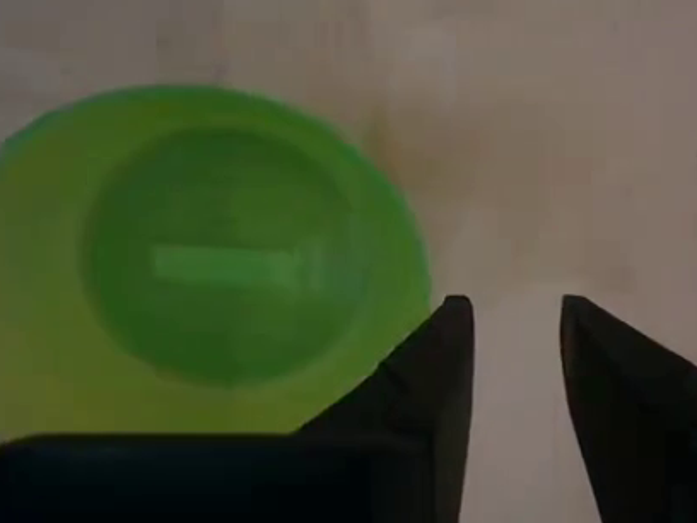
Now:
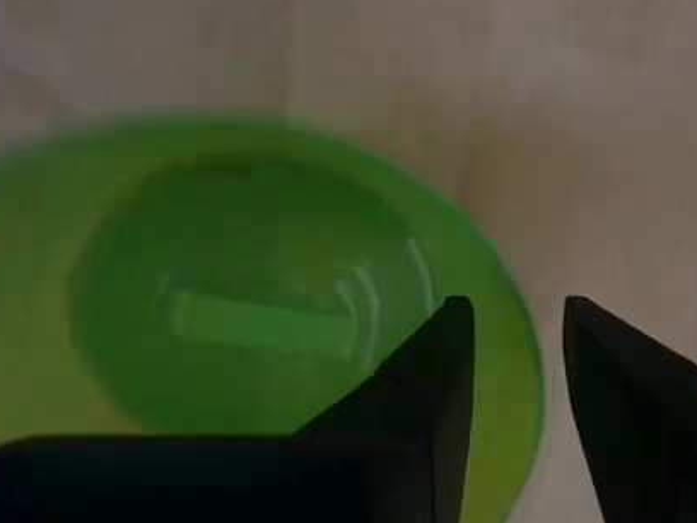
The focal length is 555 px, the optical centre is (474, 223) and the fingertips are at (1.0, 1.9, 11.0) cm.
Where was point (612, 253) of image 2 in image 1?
[501, 190]
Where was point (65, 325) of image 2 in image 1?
[81, 283]
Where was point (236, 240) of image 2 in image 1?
[205, 202]
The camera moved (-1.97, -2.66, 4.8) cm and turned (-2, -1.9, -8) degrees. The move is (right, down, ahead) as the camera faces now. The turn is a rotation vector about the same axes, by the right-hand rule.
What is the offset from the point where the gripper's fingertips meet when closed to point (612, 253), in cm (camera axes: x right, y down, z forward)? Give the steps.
Match in image 1: (501, 190)
Lens distortion: small
Without the rotation = (501, 190) rotated by (2, 1.9, 8) degrees = (525, 176)
Shift in x = 525 - 612 = -87 px
Pixels from centre = 525 - 474 = 51 px
Depth = (focal length * move right - pixels from centre * move ahead) / shift = (555 * (-1.97) - 51 * 4.8) / (-87) = (-1093.35 - 244.8) / (-87) = -1338.15 / (-87) = 15.4 cm
Right of the camera = (x - centre x) * depth / focal length = (612 - 474) * 15.4 / 555 = 3.8 cm
Down from the camera = (y - centre y) * depth / focal length = (253 - 223) * 15.4 / 555 = 0.8 cm
Offset = (right, down, depth) - fingertips = (3.8, 0.8, 15.4) - (1.0, 1.9, 11.0) = (2.8, -1.1, 4.4) cm
Would the fingertips close on that exact spot? no
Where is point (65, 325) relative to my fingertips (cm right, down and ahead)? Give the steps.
Match in image 1: (81, 283)
Lens distortion: small
Without the rotation = (81, 283) rotated by (2, 1.9, 8) degrees = (105, 210)
Shift in y = 210 - 325 = -115 px
Pixels from centre = 210 - 223 = -13 px
Depth = (focal length * move down - pixels from centre * move ahead) / shift = (555 * (-2.66) - (-13) * 4.8) / (-115) = (-1476.3 - (-62.4)) / (-115) = -1413.9 / (-115) = 12.3 cm
Right of the camera = (x - centre x) * depth / focal length = (65 - 474) * 12.3 / 555 = -9.1 cm
Down from the camera = (y - centre y) * depth / focal length = (325 - 223) * 12.3 / 555 = 2.3 cm
Offset = (right, down, depth) - fingertips = (-9.1, 2.3, 12.3) - (1.0, 1.9, 11.0) = (-10.1, 0.4, 1.3) cm
Would the fingertips close on that exact spot? no
